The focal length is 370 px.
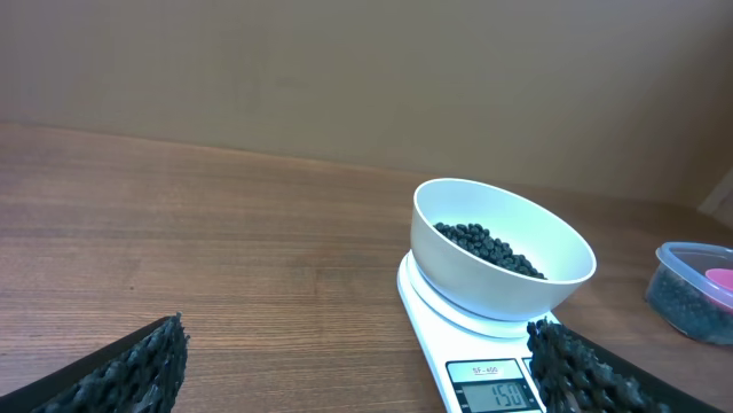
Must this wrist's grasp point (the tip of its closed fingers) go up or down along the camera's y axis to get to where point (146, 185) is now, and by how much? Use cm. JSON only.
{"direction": "up", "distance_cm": 6.1}

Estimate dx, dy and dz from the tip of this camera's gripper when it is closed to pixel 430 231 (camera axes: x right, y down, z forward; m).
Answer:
(0.051, -0.015, 0.206)

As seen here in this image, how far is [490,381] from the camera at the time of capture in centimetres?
28.6

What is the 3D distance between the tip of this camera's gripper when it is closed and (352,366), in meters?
0.22

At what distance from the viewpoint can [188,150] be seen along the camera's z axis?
0.54m

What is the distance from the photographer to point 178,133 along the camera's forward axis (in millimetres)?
561

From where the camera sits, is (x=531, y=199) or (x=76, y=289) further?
(x=531, y=199)

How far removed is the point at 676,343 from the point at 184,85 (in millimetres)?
702

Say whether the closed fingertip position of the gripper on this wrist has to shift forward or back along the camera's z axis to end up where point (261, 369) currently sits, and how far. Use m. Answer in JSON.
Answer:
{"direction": "forward", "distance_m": 0.177}

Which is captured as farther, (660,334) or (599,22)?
(599,22)

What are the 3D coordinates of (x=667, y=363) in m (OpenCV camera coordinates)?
(0.311, 0.161, 0.383)

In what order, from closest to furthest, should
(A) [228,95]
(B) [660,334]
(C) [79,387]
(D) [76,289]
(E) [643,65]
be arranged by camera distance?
(C) [79,387] < (D) [76,289] < (B) [660,334] < (A) [228,95] < (E) [643,65]

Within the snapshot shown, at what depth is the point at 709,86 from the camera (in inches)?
27.65

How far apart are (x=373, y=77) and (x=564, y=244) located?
0.37 meters

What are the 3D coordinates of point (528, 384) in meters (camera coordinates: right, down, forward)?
(0.127, 0.140, 0.291)

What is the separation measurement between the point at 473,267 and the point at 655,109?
68.1cm

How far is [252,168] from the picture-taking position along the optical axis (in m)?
0.54

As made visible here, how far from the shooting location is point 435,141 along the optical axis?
2.148 ft

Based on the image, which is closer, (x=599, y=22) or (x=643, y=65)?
(x=599, y=22)

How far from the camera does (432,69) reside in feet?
1.92

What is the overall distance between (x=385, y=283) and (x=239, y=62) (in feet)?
1.24

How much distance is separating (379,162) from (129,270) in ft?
1.39

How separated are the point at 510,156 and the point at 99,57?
670 millimetres

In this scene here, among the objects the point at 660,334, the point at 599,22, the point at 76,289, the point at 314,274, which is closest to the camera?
the point at 76,289

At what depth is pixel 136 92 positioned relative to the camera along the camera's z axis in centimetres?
52.1

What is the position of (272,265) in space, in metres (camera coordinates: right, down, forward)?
(-0.096, 0.058, 0.371)

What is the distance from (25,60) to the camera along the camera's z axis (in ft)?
1.56
